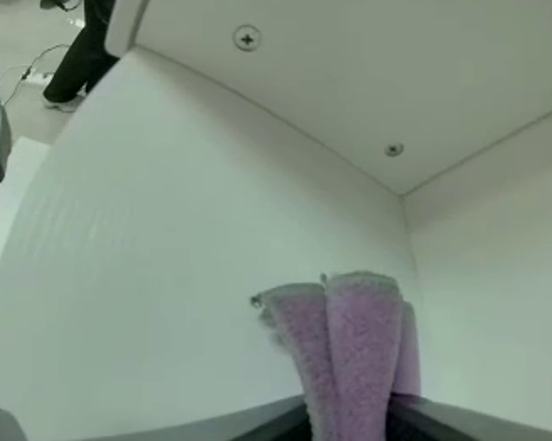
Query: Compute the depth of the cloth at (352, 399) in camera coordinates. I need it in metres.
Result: 0.068 metres.
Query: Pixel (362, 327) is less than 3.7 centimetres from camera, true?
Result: Nope.
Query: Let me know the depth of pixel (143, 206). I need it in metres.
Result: 0.108 metres.
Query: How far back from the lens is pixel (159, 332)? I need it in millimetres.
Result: 90 millimetres.
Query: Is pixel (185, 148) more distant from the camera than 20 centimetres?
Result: Nope.
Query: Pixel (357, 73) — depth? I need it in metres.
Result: 0.147 metres.
